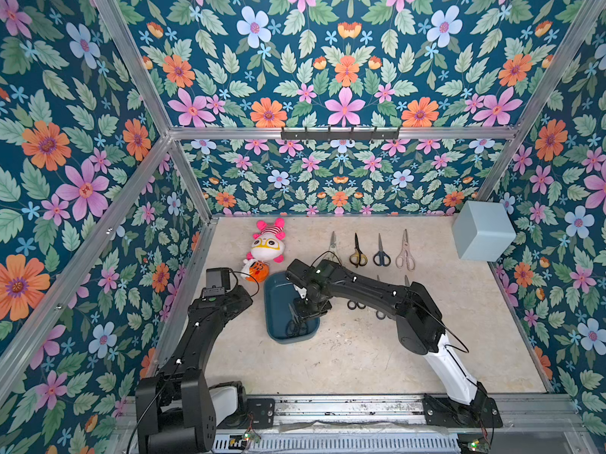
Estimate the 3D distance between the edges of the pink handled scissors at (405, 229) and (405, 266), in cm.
17.4
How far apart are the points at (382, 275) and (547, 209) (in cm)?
55.9
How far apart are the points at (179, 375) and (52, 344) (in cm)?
38.6
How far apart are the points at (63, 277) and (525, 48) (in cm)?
128.1
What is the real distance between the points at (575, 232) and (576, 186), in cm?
12.4
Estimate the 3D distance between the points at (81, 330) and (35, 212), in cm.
29.0
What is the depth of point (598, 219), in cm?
71.3
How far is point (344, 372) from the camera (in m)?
0.82
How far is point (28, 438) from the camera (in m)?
0.53
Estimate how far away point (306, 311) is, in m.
0.79
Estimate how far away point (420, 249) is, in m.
1.12
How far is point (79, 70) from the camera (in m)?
0.65
